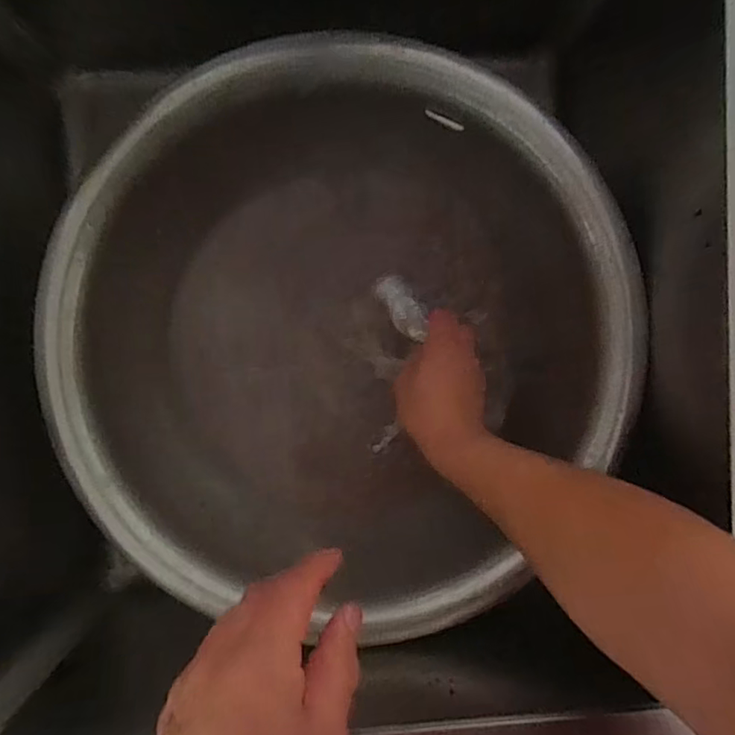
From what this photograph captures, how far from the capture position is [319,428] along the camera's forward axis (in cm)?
54.5

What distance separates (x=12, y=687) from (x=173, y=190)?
396mm

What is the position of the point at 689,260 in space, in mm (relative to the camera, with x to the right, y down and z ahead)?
(216, -72, 362)

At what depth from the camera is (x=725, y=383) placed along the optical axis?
33.5 centimetres

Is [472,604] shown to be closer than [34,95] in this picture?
Yes

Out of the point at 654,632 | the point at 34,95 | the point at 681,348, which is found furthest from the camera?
the point at 34,95

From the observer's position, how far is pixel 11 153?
0.469 meters

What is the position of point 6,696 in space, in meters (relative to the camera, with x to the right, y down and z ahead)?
(-0.262, 0.238, 0.392)

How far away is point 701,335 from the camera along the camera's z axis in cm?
35.5

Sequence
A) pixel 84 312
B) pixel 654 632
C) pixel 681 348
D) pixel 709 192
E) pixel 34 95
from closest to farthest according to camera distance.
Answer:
pixel 654 632 < pixel 709 192 < pixel 681 348 < pixel 84 312 < pixel 34 95

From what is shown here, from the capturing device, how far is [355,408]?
0.549m

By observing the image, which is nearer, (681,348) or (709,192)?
(709,192)

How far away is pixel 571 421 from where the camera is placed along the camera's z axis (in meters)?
0.458

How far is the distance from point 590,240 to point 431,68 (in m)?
0.180

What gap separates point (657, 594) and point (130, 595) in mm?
463

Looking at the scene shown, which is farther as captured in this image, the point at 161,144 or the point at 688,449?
the point at 161,144

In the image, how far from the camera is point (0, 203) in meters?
0.456

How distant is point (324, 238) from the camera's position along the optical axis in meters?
0.510

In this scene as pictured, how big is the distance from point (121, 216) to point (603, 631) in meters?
0.438

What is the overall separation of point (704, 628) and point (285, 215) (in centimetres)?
42.3

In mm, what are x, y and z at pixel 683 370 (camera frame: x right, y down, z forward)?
(220, 2, 377)

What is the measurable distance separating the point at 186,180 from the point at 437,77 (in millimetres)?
214

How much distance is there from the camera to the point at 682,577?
271 mm
